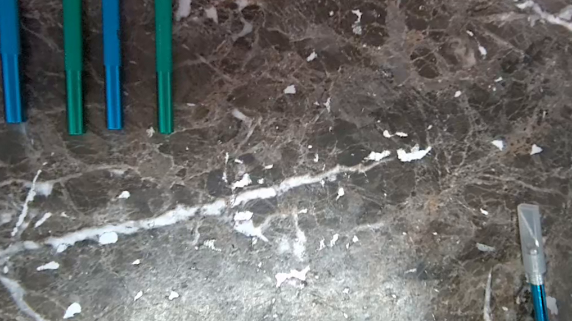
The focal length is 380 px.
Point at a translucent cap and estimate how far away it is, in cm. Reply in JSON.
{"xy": [531, 233], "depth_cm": 23.4}
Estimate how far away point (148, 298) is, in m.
0.190
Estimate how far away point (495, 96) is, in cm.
23.2
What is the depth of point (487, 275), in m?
0.239
